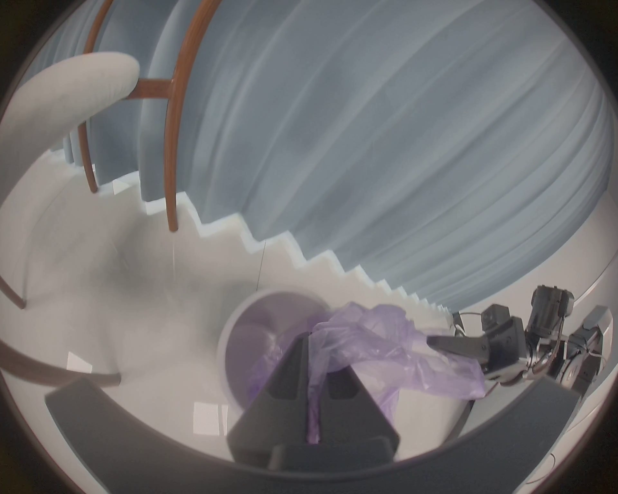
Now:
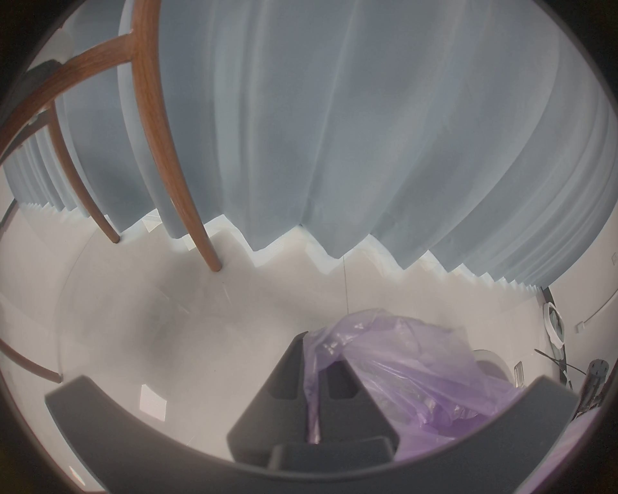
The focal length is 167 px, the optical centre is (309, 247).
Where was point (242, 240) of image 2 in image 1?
[195, 215]
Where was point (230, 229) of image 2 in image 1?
[187, 204]
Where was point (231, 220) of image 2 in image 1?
[190, 198]
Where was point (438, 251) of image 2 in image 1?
[339, 254]
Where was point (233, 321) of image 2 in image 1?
[178, 269]
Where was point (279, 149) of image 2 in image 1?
[234, 164]
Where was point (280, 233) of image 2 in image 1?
[223, 216]
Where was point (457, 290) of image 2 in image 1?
[354, 288]
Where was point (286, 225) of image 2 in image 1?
[230, 211]
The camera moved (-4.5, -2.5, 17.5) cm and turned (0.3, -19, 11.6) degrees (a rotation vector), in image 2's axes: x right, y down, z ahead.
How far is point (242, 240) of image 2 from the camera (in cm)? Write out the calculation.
Match in image 1: (195, 215)
Lens distortion: too large to triangulate
Depth by eye ≈ 38.9 cm
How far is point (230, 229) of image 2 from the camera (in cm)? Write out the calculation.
Match in image 1: (187, 204)
Lens distortion: too large to triangulate
Depth by eye ≈ 40.1 cm
